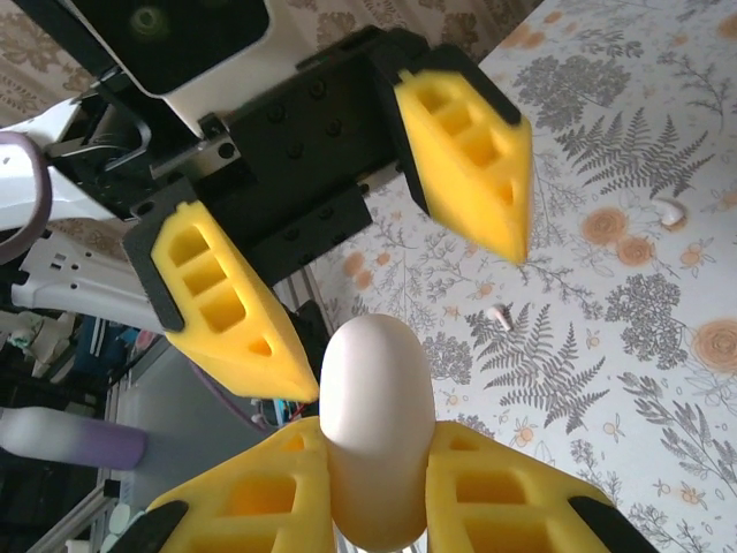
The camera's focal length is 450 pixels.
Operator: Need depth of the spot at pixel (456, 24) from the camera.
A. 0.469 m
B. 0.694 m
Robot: B.
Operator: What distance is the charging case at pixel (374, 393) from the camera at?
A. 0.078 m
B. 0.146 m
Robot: A.
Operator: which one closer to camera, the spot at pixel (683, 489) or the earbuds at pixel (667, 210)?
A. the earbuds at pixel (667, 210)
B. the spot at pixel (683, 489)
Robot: B.
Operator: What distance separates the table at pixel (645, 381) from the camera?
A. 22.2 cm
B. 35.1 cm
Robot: B.
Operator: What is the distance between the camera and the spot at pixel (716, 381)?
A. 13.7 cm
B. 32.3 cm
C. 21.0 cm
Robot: B.
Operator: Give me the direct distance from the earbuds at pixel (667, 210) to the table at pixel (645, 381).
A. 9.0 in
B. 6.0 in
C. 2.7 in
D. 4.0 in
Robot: B.
